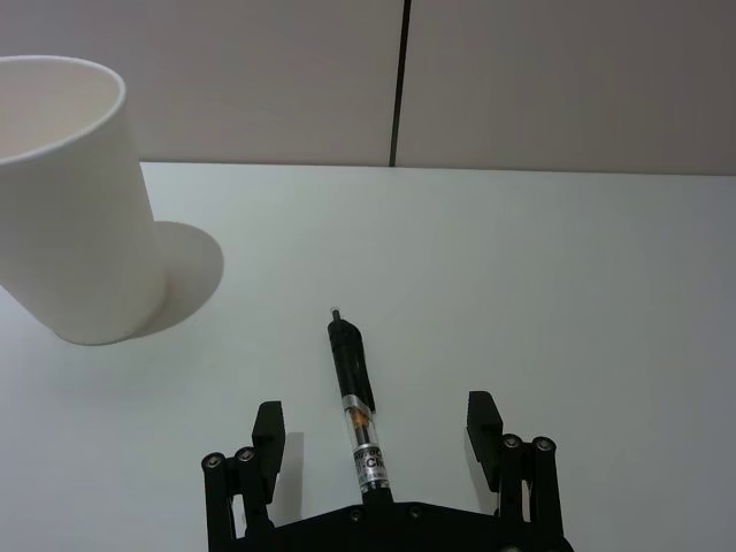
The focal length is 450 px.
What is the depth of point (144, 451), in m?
0.20
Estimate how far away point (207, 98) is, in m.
0.31
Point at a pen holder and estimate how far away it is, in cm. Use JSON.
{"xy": [76, 207], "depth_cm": 16.9}
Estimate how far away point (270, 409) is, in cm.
16.1
